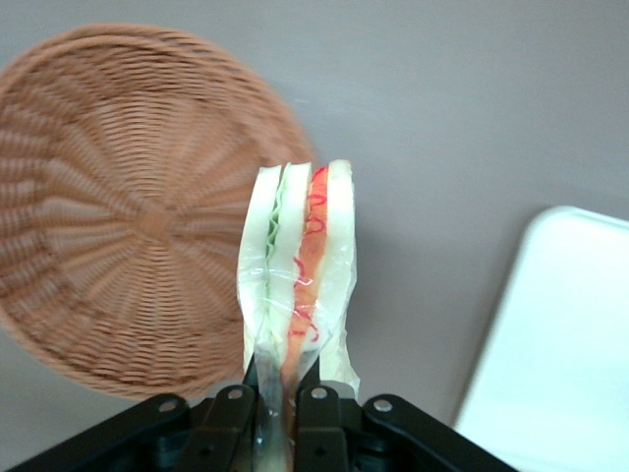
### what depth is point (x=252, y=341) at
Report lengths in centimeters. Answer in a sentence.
From the look of it, point (x=252, y=341) is 14.1 centimetres from the camera.

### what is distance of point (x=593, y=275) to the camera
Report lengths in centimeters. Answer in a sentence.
From the look of it, point (x=593, y=275) is 34.4 centimetres from the camera.

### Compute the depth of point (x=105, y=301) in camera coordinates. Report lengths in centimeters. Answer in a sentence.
In camera coordinates, point (x=105, y=301) has a depth of 35.0 centimetres.

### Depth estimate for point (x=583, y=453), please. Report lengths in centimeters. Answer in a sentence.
The distance between the lens and point (x=583, y=453) is 38.0 centimetres.

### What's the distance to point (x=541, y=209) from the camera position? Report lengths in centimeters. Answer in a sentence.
In this image, the depth of point (x=541, y=209) is roughly 33.7 centimetres.

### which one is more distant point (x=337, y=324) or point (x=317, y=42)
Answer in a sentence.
Between point (x=337, y=324) and point (x=317, y=42), the greater distance from the camera belongs to point (x=317, y=42).

